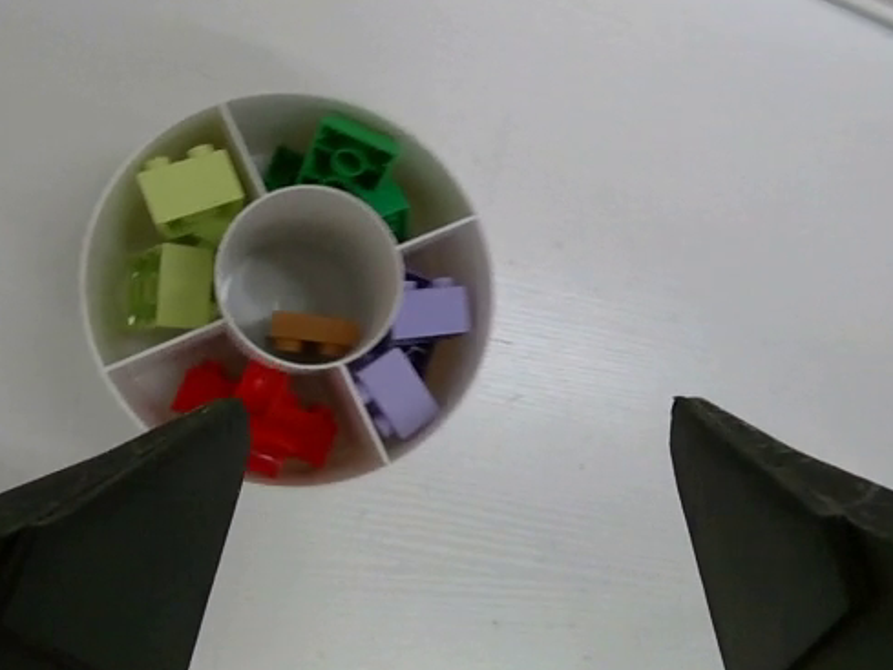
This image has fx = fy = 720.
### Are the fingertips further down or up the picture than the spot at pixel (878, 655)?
In the picture, the fingertips appear further up.

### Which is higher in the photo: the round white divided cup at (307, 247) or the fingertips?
In the photo, the round white divided cup at (307, 247) appears higher than the fingertips.

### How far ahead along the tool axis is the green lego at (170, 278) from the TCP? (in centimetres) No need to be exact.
Around 10 centimetres forward.

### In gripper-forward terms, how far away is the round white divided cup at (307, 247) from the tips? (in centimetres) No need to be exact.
About 12 centimetres along the axis.

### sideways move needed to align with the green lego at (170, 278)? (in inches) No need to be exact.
Best guess: 4 inches to the left.

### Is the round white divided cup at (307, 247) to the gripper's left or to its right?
Hmm, left.

